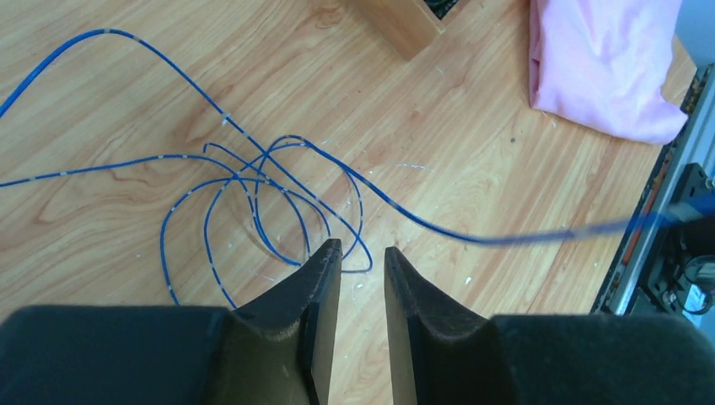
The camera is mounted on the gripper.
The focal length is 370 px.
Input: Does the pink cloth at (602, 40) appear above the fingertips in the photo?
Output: Yes.
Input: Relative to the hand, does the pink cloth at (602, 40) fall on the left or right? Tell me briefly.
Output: The pink cloth is positioned to the gripper's right.
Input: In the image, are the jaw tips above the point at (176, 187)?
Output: No.
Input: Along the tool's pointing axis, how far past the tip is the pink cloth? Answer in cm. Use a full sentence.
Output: Counting only the direction the gripper points, the pink cloth is ahead of the jaw tips by 28.8 cm.
